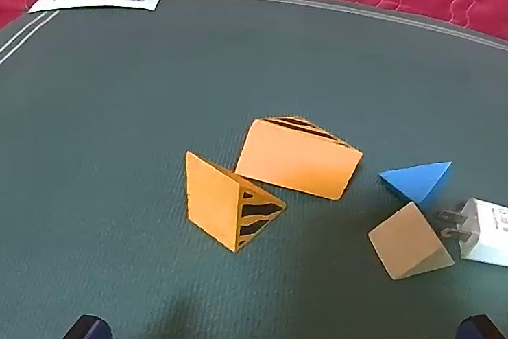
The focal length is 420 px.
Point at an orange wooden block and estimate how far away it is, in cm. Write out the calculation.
Location: (285, 152)
Opposite edges: (245, 140), (354, 169)
Size in pixels = √((354 − 245)² + (169 − 140)²) = 113 px
True size ≈ 5.8 cm
Distance from the camera = focal length × true size / size in pixels = 420 × 5.8 / 113 = 21.6 cm
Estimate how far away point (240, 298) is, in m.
0.17
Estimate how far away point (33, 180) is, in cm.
20.1
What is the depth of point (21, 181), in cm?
20.0
